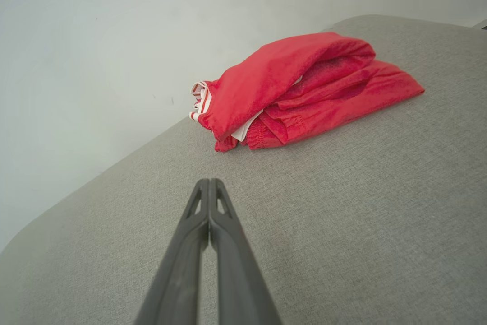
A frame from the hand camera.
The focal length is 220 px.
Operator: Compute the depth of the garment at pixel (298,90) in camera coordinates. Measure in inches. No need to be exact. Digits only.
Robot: 9
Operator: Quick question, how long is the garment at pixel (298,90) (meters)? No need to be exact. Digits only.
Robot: 0.20
